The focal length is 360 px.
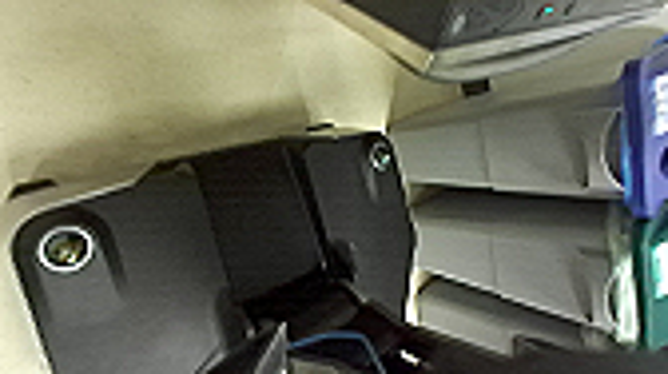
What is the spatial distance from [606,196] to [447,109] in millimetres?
475

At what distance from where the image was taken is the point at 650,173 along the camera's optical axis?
2.141 feet

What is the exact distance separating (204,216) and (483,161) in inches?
27.69

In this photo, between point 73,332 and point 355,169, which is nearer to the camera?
point 73,332

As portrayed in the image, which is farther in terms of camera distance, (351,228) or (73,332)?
(351,228)

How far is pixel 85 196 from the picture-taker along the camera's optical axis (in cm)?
45.2

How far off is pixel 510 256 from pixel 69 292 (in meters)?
0.90

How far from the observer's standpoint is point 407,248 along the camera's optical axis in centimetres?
78.2

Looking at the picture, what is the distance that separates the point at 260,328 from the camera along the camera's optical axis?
0.50 m

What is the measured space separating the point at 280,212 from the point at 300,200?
0.148ft

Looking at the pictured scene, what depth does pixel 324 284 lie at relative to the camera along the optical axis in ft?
1.99

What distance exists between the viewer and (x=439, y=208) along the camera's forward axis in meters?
1.15

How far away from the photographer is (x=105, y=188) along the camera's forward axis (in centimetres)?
46.7

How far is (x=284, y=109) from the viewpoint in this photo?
936mm

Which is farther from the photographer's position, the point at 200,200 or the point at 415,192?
the point at 415,192

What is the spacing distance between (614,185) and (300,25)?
0.81 m

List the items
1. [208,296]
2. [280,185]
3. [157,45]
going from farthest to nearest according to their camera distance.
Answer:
[157,45]
[280,185]
[208,296]

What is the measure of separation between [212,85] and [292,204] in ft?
1.22

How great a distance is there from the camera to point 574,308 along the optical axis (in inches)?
32.03

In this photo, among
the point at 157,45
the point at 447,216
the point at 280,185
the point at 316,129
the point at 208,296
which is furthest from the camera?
the point at 447,216

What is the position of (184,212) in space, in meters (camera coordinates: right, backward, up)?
(-0.212, -0.514, -0.037)

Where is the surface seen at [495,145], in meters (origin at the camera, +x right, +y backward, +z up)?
(0.393, -0.881, 0.102)

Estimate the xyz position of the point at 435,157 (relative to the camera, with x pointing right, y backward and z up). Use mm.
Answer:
(293, -1040, 87)
